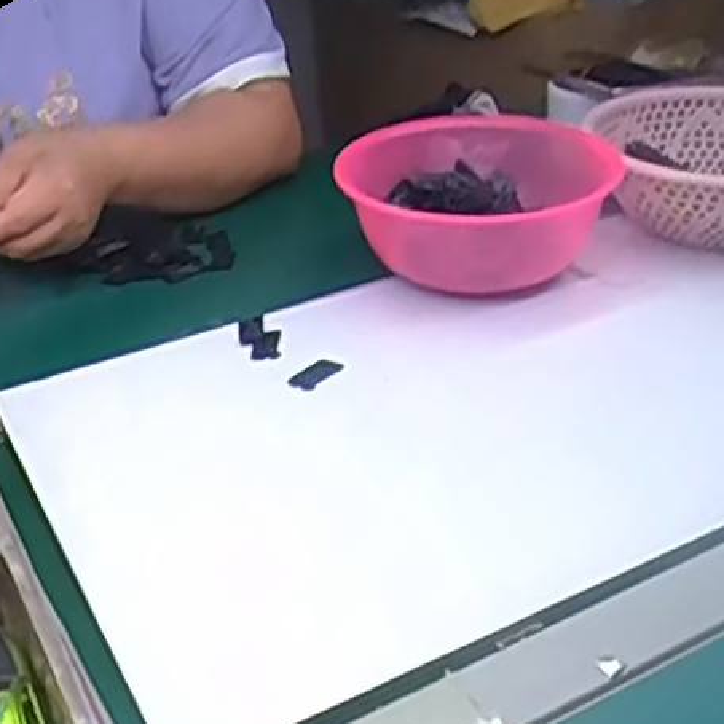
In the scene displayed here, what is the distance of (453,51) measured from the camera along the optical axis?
1449mm

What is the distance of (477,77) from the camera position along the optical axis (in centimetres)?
142.7

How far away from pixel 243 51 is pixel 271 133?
0.078 meters

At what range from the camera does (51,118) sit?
2.878ft

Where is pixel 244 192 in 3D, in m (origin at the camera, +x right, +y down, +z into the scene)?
(-0.102, -0.148, 0.947)

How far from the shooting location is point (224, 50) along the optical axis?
3.085ft

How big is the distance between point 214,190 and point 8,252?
0.234 metres

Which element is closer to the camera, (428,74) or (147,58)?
(147,58)

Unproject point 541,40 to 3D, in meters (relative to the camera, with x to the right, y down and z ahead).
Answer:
(0.219, -0.393, 1.324)

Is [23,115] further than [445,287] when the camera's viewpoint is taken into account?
Yes

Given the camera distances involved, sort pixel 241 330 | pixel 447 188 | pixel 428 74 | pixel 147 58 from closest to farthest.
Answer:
pixel 241 330
pixel 447 188
pixel 147 58
pixel 428 74

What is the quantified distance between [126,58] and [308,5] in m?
0.858

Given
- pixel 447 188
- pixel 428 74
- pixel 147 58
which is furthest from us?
pixel 428 74

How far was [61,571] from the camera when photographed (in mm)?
526

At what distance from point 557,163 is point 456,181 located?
0.078 metres

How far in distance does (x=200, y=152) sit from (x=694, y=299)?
414mm

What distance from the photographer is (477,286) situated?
0.741m

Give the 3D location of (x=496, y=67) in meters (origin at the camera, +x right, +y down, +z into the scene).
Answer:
(0.174, -0.379, 1.398)

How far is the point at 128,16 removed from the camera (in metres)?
0.900

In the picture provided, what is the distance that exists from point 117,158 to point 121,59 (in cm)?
16.8

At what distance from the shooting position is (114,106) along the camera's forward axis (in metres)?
0.925

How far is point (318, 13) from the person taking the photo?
1.705 meters

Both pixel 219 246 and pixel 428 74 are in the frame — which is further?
pixel 428 74
